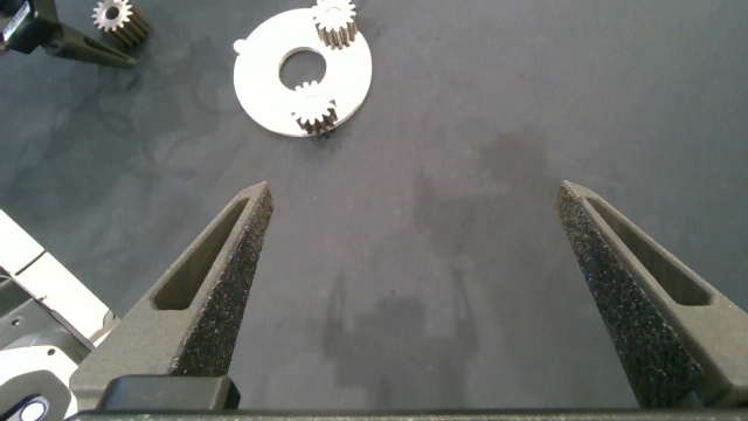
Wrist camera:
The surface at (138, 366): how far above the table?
Its height is 0.271 m.
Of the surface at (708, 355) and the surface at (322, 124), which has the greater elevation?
The surface at (708, 355) is higher.
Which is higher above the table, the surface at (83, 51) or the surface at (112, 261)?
The surface at (83, 51) is higher.
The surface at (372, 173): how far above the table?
Its height is 0.000 m.
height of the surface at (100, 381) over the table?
It's 0.273 m up.
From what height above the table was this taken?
The camera is at 0.338 m.
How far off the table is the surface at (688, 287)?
Its height is 0.250 m.
